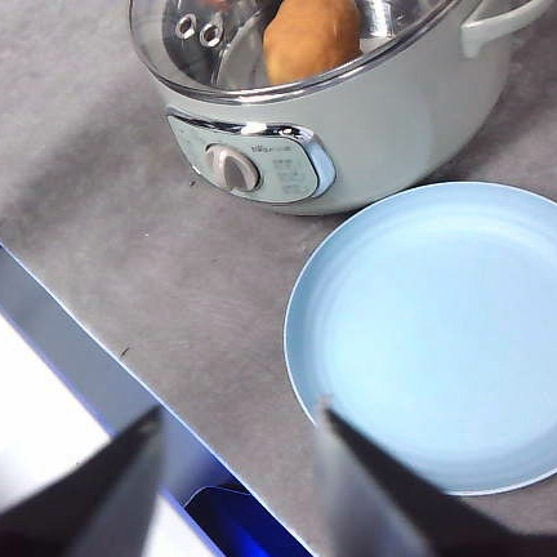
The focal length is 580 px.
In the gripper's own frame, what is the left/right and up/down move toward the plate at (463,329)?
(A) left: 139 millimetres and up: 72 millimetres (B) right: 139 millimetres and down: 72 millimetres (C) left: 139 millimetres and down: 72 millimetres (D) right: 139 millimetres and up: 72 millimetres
(B) right: 139 millimetres and down: 72 millimetres

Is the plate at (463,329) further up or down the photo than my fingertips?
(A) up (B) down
(A) up

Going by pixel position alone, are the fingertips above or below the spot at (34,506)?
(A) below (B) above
(B) above

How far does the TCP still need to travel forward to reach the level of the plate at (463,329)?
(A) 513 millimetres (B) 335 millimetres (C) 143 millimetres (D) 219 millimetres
(D) 219 millimetres

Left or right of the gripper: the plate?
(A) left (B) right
(B) right

